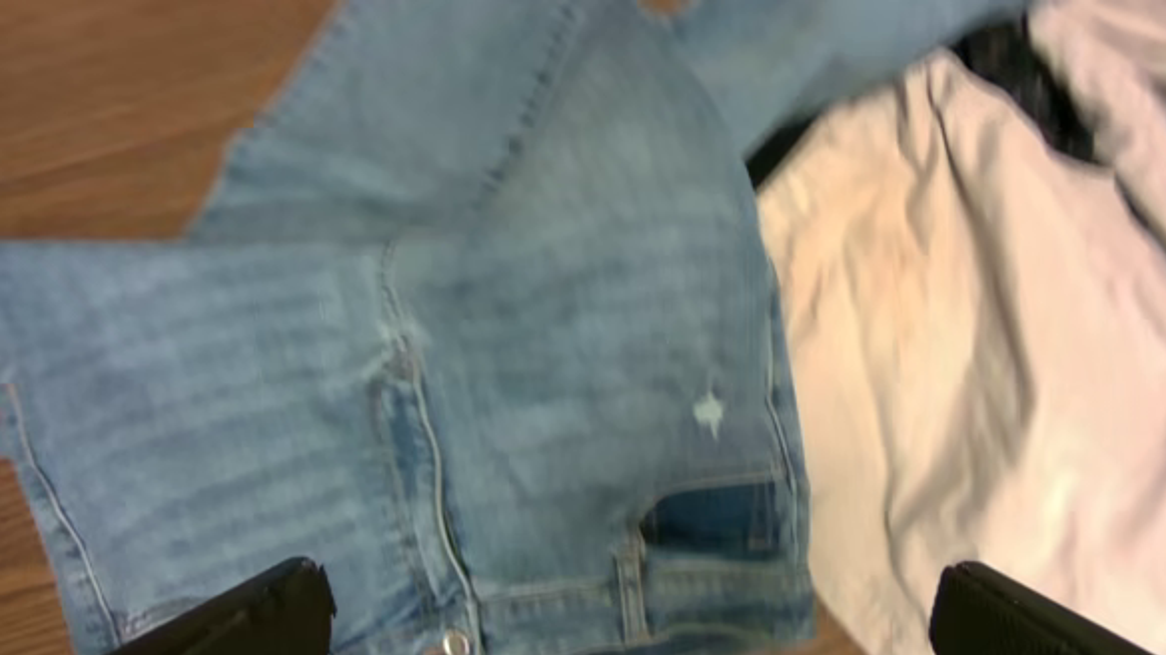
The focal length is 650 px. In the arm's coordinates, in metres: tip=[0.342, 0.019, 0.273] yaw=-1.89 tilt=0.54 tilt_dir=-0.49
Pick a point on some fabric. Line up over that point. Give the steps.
Fabric: pixel (1033, 370)
Going straight down, the gripper lands at: (585, 468)
Gap right in the image ≈ 0.236 m
Gap up in the image ≈ 0.053 m
Image right, in the arm's axes = (cos(yaw), sin(yaw)) = (cos(-1.89), sin(-1.89)) = (-0.314, -0.949)
Image up, in the arm's axes = (-sin(yaw), cos(yaw)) = (0.949, -0.314)
Move = gap right * image right + gap up * image up = 0.236 * (-0.314, -0.949) + 0.053 * (0.949, -0.314) = (-0.024, -0.241) m
Goal = tip + move = (0.342, 0.019) + (-0.024, -0.241) = (0.318, -0.222) m
Length of the move = sqrt((-0.024)^2 + (-0.241)^2) = 0.242 m
Lined up before moving (within 0.02 m)? 0.242 >= 0.02, so no
